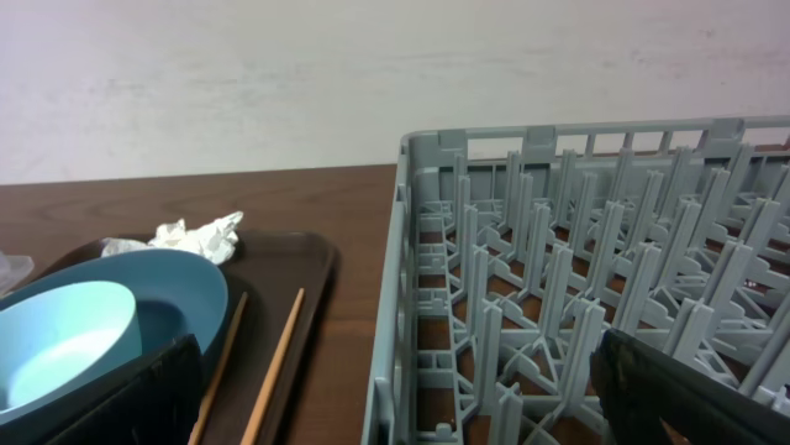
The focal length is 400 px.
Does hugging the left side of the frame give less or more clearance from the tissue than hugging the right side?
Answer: less
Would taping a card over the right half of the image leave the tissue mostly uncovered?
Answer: yes
